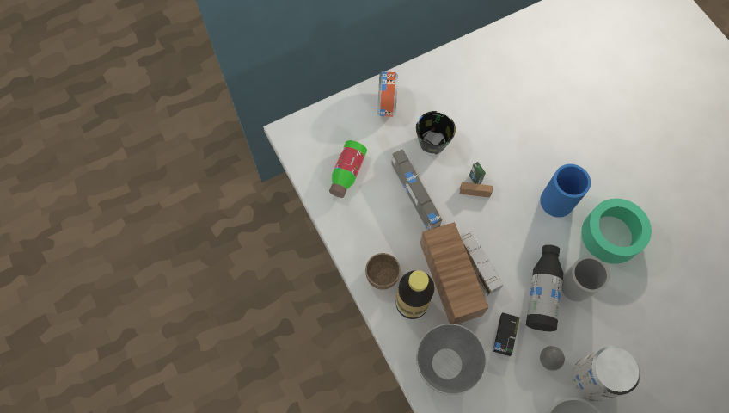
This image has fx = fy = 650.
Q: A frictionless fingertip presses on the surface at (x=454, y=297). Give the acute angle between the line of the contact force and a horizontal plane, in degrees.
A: 90 degrees
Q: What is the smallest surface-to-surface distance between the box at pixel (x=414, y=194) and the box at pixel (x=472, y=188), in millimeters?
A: 66 mm
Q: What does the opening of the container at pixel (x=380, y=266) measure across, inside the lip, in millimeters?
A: 56 mm
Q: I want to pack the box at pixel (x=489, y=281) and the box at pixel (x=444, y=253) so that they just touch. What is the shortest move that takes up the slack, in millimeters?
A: 6 mm
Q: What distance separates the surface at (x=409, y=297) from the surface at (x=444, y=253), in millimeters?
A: 123 mm
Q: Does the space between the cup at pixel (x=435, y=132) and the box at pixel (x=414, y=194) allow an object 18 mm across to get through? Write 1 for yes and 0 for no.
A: 1
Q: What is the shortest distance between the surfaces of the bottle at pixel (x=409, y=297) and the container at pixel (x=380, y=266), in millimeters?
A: 13 mm
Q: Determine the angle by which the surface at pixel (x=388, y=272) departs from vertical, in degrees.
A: 90 degrees
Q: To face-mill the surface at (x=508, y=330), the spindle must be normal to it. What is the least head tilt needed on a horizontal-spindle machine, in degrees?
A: 90 degrees
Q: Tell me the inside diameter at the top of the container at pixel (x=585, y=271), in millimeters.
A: 53 mm
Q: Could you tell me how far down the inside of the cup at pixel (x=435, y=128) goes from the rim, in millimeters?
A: 56 mm
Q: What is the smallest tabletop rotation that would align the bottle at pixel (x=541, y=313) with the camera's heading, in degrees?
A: 13 degrees
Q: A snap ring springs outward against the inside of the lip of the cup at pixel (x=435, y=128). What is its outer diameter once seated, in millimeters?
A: 68 mm
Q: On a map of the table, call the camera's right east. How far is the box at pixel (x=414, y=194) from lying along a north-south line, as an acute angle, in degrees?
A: 26 degrees
